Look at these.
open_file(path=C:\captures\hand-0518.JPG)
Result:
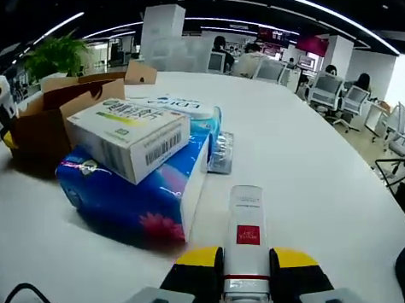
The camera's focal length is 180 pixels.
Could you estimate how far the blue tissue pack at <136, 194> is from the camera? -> 11.5cm
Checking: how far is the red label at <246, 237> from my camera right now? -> 10.0cm
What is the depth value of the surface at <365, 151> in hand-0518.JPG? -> 204.2cm
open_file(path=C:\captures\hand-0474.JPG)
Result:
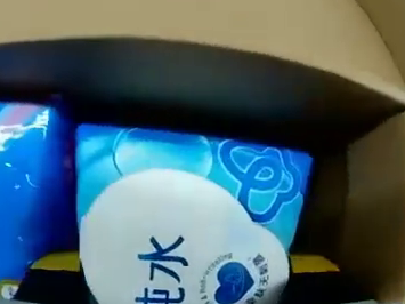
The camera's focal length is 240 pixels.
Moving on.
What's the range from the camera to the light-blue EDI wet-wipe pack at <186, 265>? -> 6.7cm
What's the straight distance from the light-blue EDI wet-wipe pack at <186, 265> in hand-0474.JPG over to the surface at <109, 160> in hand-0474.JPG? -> 4.3cm
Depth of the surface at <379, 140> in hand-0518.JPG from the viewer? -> 239.0cm
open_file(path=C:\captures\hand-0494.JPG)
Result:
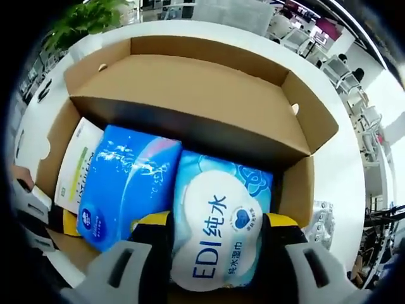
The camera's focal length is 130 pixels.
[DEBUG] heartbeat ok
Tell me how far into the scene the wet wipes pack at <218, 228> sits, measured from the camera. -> 9.1cm
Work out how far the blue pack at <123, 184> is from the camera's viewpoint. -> 9.5cm
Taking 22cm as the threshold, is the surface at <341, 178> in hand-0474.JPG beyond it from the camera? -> No
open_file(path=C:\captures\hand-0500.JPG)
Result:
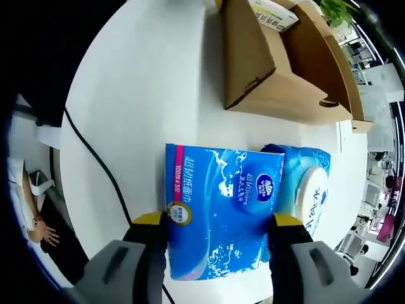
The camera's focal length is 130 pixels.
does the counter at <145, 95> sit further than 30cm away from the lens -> No
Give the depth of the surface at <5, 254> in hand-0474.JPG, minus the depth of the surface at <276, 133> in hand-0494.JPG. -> -3.8cm
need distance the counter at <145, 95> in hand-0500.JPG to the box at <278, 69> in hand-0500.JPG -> 13.2cm
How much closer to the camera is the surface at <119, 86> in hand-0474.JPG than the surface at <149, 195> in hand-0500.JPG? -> 6.0cm
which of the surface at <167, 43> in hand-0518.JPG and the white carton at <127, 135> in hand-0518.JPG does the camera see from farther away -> The surface at <167, 43> in hand-0518.JPG
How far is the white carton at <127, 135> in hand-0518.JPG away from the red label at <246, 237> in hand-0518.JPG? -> 9.9cm
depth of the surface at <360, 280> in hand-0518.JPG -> 8.3cm
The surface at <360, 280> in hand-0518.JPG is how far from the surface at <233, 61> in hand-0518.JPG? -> 300.1cm
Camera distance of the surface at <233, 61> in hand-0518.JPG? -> 261.3cm
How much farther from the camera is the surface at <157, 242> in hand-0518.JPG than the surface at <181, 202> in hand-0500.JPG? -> 5.8cm
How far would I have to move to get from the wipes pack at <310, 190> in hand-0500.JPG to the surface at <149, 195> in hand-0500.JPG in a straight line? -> 16.6cm
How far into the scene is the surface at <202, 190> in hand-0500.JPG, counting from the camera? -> 7.9cm
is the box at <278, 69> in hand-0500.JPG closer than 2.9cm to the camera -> No
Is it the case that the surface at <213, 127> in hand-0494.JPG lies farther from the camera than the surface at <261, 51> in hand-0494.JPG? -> No
